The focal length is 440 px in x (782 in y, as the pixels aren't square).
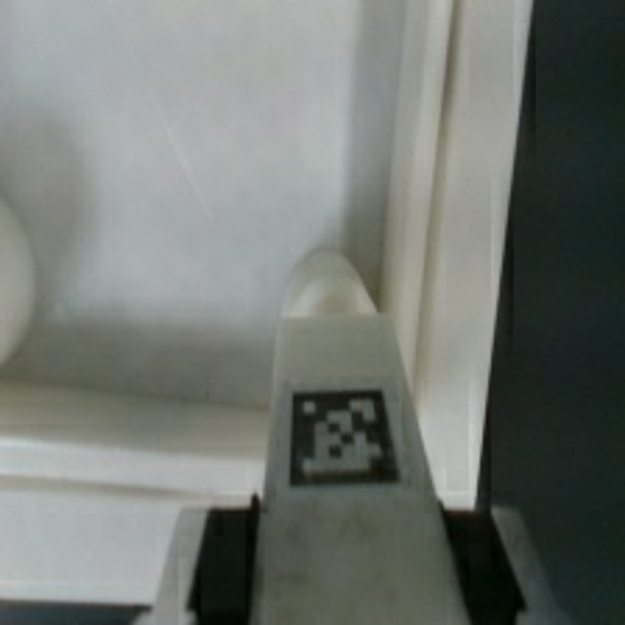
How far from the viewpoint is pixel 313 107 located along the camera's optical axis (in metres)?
0.15

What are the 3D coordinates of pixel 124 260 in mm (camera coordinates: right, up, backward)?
(-65, 9, -149)

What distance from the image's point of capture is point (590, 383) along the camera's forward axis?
0.579 ft

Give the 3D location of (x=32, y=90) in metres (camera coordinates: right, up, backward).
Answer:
(-0.090, 0.039, -0.139)

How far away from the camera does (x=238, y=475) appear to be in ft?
0.44

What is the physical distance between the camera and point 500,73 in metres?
0.13

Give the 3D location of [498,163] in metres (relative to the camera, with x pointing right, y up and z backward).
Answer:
(0.054, 0.024, -0.131)

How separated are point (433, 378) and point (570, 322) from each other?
7.1cm

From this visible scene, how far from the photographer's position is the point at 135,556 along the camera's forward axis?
13.2 cm

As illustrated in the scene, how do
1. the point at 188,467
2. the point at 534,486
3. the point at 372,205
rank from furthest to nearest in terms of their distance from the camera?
1. the point at 534,486
2. the point at 372,205
3. the point at 188,467

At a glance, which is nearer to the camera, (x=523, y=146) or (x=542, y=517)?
(x=523, y=146)

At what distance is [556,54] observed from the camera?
0.516 feet

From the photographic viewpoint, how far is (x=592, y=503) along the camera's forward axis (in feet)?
0.60

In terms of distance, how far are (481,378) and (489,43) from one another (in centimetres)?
5.7

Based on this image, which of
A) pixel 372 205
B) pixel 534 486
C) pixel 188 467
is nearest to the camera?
pixel 188 467

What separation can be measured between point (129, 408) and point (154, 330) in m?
0.02

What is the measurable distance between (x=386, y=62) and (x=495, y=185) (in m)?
0.04

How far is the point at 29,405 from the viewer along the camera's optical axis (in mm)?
139

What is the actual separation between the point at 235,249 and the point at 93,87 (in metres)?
0.05

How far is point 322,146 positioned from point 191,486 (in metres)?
0.08

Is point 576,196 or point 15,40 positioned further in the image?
point 576,196

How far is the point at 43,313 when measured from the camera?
148 millimetres

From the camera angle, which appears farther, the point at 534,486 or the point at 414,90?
the point at 534,486
